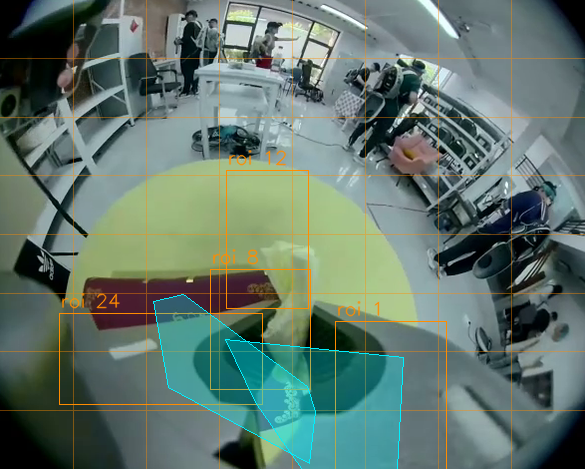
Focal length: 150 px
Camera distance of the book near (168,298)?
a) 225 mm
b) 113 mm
b

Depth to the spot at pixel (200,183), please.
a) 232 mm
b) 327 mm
a

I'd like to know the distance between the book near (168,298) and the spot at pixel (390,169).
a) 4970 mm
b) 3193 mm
b

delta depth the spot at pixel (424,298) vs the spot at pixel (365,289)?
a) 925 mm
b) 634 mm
a

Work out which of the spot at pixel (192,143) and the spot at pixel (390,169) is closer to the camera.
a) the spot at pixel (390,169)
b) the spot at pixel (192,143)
b

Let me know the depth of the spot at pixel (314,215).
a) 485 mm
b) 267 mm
b

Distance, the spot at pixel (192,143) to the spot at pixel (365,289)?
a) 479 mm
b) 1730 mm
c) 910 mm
b

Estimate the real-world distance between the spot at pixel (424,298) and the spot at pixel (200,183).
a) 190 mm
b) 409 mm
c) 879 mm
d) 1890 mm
d

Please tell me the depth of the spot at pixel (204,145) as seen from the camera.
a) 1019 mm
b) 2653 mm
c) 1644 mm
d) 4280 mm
a

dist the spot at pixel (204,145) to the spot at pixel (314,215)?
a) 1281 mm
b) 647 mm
a

